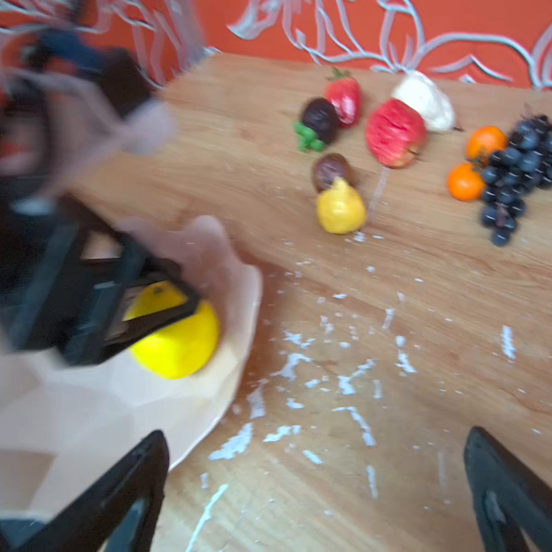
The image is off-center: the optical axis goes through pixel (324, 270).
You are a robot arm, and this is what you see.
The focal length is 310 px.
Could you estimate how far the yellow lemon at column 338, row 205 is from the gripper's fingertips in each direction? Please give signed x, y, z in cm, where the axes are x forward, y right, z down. (23.7, 2.4, -11.1)
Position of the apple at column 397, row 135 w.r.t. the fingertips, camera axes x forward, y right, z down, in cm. (28.2, 9.8, -20.0)
